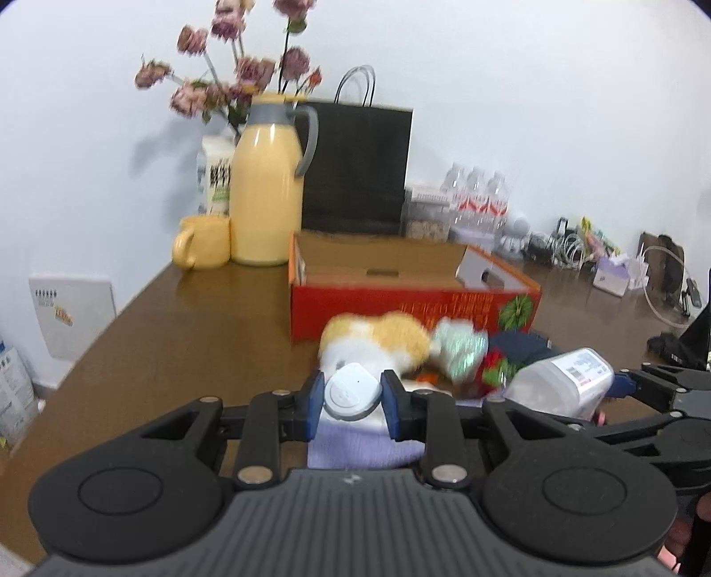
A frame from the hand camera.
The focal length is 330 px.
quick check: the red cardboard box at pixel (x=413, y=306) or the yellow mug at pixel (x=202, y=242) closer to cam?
Closer: the red cardboard box

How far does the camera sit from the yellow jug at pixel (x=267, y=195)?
That's 53.9 cm.

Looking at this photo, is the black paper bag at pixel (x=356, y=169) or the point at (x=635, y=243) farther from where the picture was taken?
The point at (x=635, y=243) is further away.

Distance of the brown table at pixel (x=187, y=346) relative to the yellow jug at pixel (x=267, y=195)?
Close to 31.1 cm.

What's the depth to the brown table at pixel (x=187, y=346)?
Roughly 33.1 cm from the viewpoint.

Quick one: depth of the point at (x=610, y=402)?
The camera is 29.0 cm from the point at (x=610, y=402).

